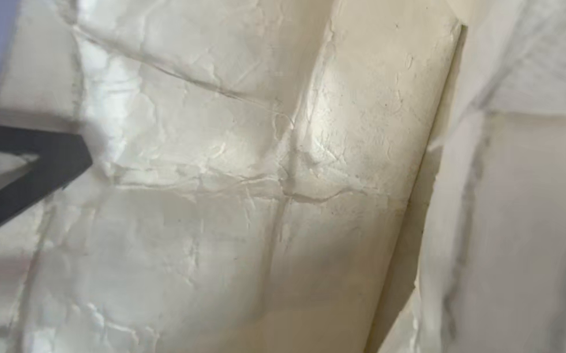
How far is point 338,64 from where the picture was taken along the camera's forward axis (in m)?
0.226

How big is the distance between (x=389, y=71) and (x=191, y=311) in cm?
17.2

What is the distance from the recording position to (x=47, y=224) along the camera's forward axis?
19.3cm

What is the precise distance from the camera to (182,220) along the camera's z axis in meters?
0.214

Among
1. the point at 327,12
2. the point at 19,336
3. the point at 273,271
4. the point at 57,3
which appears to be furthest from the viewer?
the point at 273,271

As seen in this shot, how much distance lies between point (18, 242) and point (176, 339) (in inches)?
3.08

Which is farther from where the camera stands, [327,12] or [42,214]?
[327,12]

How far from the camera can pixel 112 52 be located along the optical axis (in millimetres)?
175

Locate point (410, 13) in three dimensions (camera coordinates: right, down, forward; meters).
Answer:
(0.079, -0.095, 0.231)

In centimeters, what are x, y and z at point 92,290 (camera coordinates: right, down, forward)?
(-7.9, 4.7, 19.9)

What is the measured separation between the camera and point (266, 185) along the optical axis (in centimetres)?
23.2

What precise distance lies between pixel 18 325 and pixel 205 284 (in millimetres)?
71

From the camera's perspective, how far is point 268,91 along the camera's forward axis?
0.211 m

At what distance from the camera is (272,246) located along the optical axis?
242 millimetres

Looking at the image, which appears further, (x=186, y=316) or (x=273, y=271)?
(x=273, y=271)

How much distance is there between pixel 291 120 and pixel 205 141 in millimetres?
48

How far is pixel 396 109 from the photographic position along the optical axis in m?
0.253

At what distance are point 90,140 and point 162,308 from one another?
8.1cm

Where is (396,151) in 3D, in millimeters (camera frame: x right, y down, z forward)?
(81, -17, 266)

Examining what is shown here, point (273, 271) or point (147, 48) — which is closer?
point (147, 48)

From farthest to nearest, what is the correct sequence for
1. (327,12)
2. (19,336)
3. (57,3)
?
(327,12)
(19,336)
(57,3)

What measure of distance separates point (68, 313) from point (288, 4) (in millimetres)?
161

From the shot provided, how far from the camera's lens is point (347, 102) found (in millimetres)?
236
